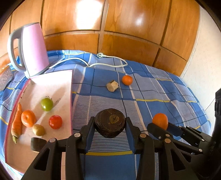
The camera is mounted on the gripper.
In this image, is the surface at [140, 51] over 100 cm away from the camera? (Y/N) N
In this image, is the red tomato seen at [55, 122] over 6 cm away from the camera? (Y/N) Y
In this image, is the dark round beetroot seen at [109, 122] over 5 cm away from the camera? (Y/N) Y
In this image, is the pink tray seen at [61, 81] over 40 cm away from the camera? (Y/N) N
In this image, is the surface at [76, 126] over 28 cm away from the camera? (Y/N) N
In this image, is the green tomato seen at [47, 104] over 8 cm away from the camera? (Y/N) Y
